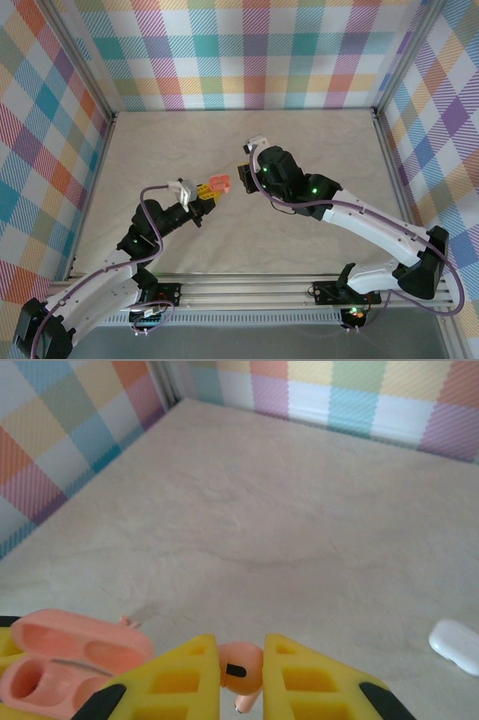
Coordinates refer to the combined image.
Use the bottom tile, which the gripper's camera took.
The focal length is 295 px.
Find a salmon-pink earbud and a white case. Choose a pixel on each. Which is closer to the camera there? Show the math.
Salmon-pink earbud: pixel (241, 666), depth: about 8.7 cm
White case: pixel (456, 643), depth: about 32.1 cm
Depths: 8.7 < 32.1
Answer: salmon-pink earbud
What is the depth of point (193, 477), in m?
0.579
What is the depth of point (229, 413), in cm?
68.3
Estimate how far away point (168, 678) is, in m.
0.071
